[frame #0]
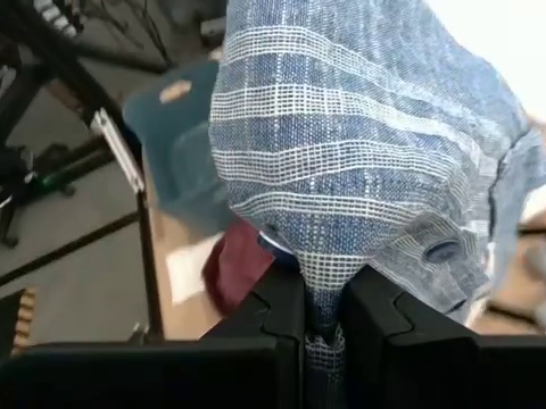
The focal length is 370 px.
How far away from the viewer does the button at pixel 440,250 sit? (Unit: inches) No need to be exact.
4 inches.

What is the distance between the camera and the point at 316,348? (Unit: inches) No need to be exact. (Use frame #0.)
3 inches.

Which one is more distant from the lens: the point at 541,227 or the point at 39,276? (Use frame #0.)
The point at 39,276.

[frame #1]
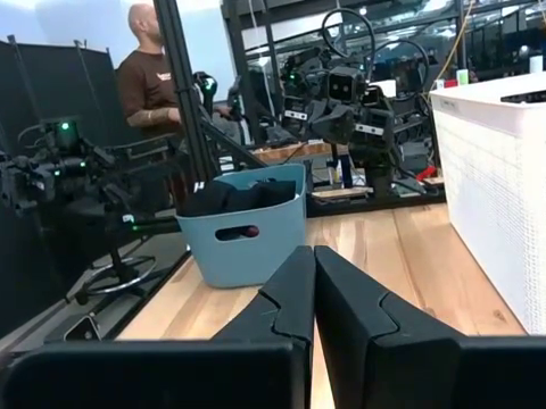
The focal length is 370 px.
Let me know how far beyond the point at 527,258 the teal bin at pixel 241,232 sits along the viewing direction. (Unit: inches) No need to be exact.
8 inches.

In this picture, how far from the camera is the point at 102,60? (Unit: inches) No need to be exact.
135 inches.

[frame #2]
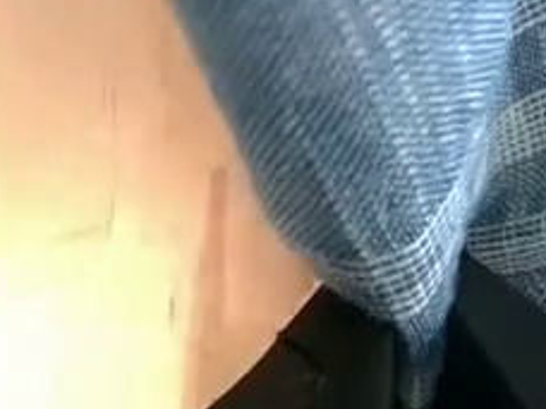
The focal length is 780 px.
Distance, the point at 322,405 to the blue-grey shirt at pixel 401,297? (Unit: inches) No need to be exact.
1 inch.

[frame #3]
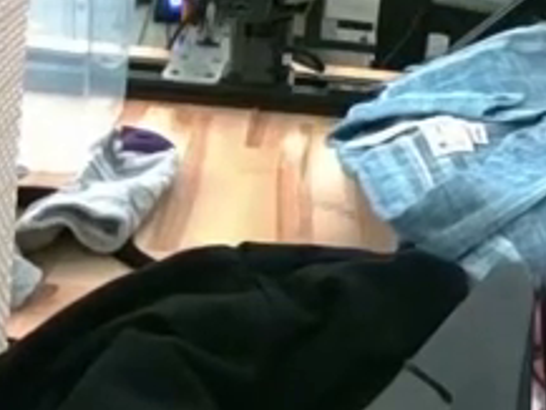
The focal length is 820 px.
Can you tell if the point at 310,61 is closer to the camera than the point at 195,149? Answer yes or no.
No.

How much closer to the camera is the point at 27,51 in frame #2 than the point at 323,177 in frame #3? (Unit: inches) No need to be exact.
24 inches.

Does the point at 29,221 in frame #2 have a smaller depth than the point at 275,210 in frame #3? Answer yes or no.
Yes.

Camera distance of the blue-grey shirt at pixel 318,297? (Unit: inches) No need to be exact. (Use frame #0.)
3 inches.

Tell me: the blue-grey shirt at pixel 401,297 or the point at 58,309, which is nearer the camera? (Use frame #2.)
The blue-grey shirt at pixel 401,297.

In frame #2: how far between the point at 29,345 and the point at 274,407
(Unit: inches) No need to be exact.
4 inches.

